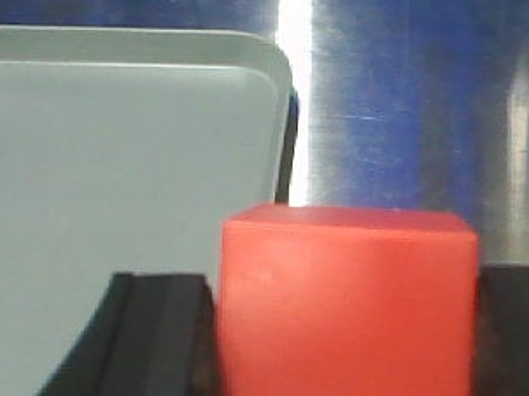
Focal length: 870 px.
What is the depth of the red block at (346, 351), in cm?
10.4
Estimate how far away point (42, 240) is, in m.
0.360
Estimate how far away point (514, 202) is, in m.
0.375
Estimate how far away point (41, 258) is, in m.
0.353
